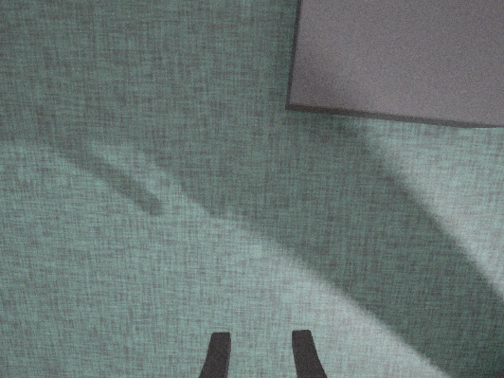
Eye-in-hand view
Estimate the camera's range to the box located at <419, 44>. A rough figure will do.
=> approx. 14 cm
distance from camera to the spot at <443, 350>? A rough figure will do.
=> approx. 21 cm
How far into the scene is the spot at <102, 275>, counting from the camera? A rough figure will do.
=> approx. 22 cm
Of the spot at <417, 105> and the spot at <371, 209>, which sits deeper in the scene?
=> the spot at <371, 209>
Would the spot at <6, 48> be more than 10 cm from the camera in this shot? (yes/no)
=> yes
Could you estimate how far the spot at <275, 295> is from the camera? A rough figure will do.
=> approx. 21 cm
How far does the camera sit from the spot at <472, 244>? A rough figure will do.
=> approx. 19 cm
